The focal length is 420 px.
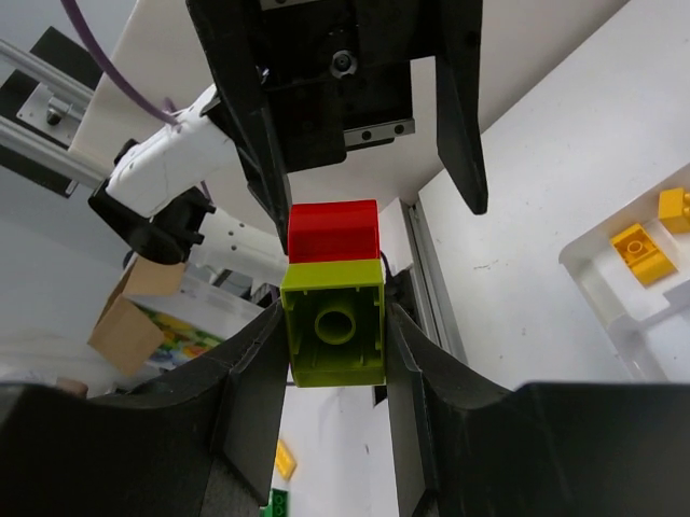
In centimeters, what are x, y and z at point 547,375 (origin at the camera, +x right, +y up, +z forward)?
(20.5, -12.8, 44.8)

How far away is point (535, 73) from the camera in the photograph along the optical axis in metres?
0.695

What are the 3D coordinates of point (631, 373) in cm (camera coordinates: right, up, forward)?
(24.4, -10.4, 36.9)

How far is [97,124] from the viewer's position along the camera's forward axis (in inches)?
27.41

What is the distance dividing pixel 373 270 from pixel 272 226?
755 millimetres

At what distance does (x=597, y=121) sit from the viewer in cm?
55.6

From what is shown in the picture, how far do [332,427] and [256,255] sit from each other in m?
0.334

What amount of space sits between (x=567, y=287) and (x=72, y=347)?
2349 millimetres

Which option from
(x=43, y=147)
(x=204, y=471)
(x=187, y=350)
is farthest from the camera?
(x=187, y=350)

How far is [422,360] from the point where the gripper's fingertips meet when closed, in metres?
0.061

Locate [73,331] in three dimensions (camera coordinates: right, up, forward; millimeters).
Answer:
(-1434, -387, 2138)

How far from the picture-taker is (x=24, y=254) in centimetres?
219.2

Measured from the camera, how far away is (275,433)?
0.114 meters

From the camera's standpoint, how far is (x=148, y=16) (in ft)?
1.930

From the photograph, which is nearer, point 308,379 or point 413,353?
point 413,353

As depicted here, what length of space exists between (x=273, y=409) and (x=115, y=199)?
40.6cm

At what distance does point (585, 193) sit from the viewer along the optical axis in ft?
1.695

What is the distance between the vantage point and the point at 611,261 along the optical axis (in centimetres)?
44.9

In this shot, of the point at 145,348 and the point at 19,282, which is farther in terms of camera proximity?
the point at 19,282

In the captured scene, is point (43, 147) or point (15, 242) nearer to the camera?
point (43, 147)

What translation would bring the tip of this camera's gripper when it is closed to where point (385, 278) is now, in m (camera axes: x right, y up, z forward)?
(0.060, -0.021, 0.598)

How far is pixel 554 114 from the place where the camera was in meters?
0.625

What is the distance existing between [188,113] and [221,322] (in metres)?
0.590

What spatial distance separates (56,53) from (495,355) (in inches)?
40.49

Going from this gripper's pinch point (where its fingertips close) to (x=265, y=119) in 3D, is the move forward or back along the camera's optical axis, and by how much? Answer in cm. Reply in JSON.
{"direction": "forward", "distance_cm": 4.4}

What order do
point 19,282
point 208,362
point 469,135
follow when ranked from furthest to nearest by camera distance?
point 19,282 > point 469,135 > point 208,362

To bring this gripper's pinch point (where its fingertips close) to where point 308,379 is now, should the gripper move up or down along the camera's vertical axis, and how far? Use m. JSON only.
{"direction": "down", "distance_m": 0.022}
